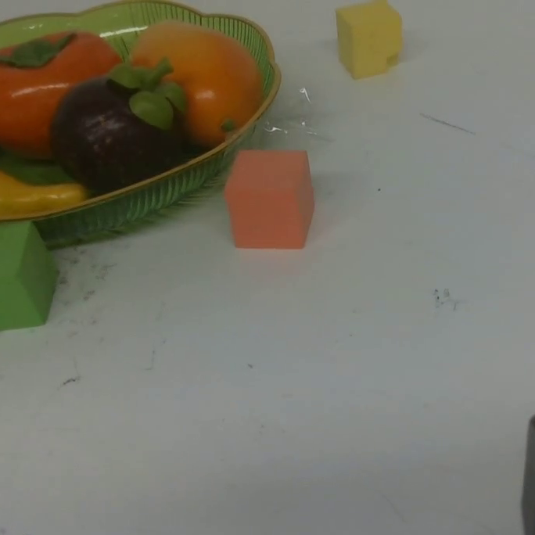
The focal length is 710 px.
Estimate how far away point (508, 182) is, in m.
0.406
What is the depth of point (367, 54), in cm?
49.1
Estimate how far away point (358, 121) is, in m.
0.462
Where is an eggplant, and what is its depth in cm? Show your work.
Location: (119, 116)
Edge pixels: (52, 152), (185, 102)
Size in the image = √((185 - 52)² + (152 - 102)²) = 142 px
Physical size ≈ 7.4 cm
Distance = focal length × physical size / size in the image = 710 × 7.4 / 142 = 37.0 cm
